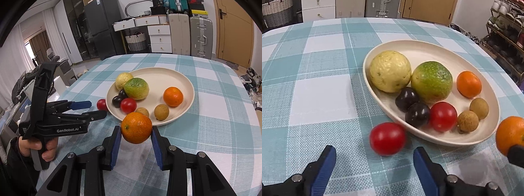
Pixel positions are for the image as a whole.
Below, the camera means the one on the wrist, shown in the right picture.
[request] The loose cherry tomato at pixel (388, 138) is how far from the green-and-yellow citrus at pixel (431, 81), in inches? Roughly is fine.
[reply] approx. 3in
[request] The pale yellow guava-like fruit at pixel (390, 71) from the cream oval plate at pixel (426, 45), distance, in inches? Roughly is fine.
[reply] approx. 6in
[request] Does the loose cherry tomato at pixel (388, 138) fit in 2in of space side to side? (yes/no)
[reply] yes
[request] How wide is the pale yellow guava-like fruit at pixel (390, 71), for grasping purposes, in inches? Roughly is fine.
[reply] approx. 2in
[request] Estimate how far from the lens the cream oval plate at pixel (426, 45) is. In inches, please. Roughly is fine.
[reply] approx. 9in
[request] What's the distance to the green-and-yellow citrus at pixel (431, 81) from the camera position, in inches? Roughly is fine.
[reply] approx. 5in
